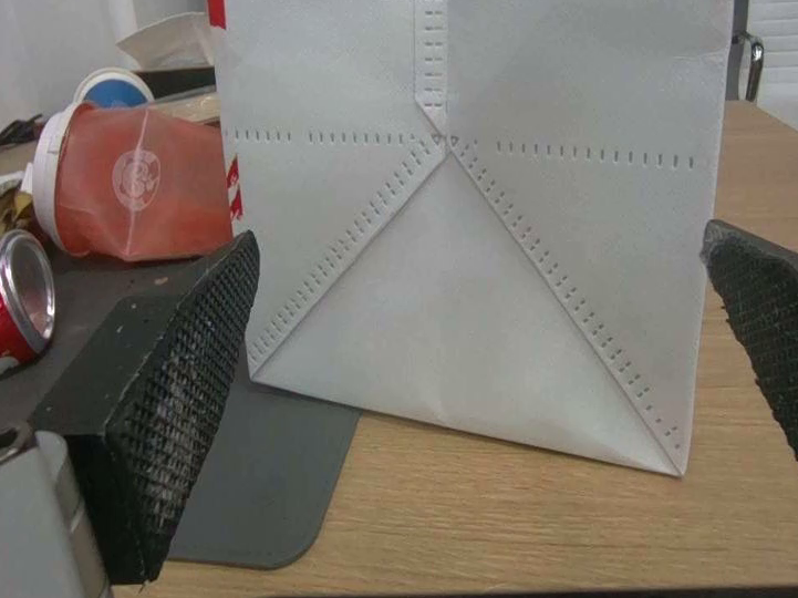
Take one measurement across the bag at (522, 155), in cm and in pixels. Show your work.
Actual span ≈ 18.9 cm
Edges: (226, 155), (718, 155)
Span in pixels = 718 − 226 = 492 px
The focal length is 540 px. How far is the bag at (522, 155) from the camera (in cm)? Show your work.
Distance = focal length × actual span / span in pixels = 540 × 18.9 / 492 = 20.7 cm
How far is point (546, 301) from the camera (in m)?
0.209
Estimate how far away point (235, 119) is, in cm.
22.3
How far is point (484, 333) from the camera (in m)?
0.219
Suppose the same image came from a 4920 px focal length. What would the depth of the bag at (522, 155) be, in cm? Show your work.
Distance = focal length × actual span / span in pixels = 4920 × 18.9 / 492 = 189.0 cm
